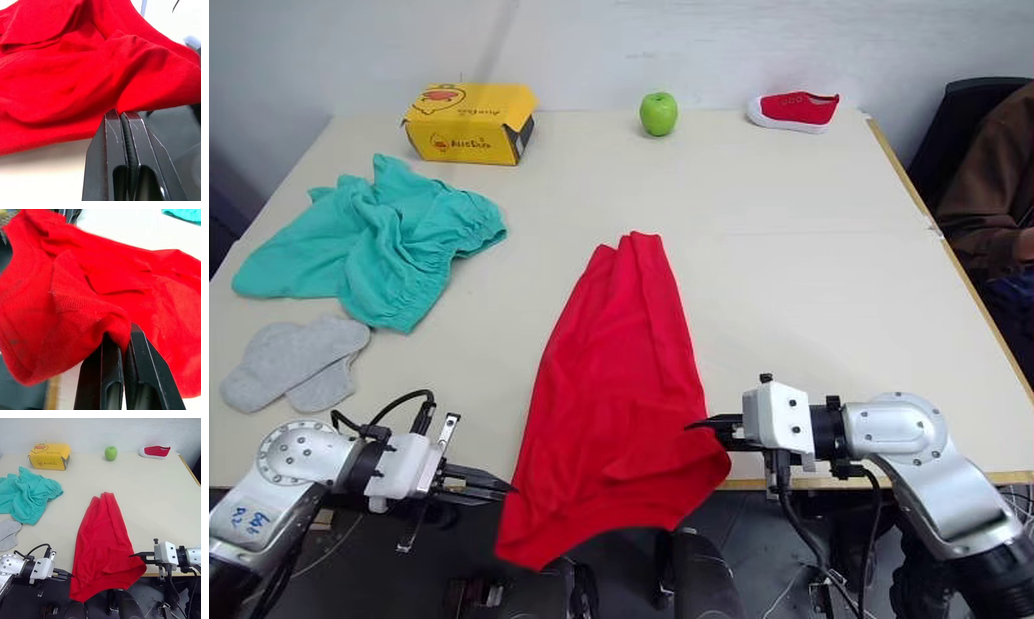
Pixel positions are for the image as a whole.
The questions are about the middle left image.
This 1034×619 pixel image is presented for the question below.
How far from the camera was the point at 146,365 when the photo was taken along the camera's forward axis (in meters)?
0.061

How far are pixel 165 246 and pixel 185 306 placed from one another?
0.165m

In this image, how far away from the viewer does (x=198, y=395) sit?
0.151 meters

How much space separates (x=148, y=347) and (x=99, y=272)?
154 mm

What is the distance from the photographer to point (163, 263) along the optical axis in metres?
0.248

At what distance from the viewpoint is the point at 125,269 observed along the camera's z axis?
0.225 metres

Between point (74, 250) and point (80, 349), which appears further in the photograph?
point (74, 250)

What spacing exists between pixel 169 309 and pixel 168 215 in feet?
1.163

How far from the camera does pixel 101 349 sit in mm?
65

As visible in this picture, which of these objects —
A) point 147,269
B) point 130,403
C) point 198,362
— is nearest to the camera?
point 130,403

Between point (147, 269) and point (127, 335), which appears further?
point (147, 269)

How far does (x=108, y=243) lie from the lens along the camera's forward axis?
0.235 meters

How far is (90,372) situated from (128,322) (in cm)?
2.6

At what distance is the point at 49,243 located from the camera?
0.662 ft

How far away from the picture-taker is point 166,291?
0.216 meters

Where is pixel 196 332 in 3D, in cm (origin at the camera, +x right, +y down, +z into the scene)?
(11.4, 2.7, 18.7)

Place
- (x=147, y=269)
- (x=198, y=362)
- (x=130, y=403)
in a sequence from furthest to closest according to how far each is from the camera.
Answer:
(x=147, y=269), (x=198, y=362), (x=130, y=403)

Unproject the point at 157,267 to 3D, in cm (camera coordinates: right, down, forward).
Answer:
(8.6, -6.4, 24.3)

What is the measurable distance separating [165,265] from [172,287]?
45 mm

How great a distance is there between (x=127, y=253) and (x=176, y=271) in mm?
81

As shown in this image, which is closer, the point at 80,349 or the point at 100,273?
the point at 80,349

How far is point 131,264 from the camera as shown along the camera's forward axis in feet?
0.765

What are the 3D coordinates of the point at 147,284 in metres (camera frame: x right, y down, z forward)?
(0.063, -0.034, 0.215)
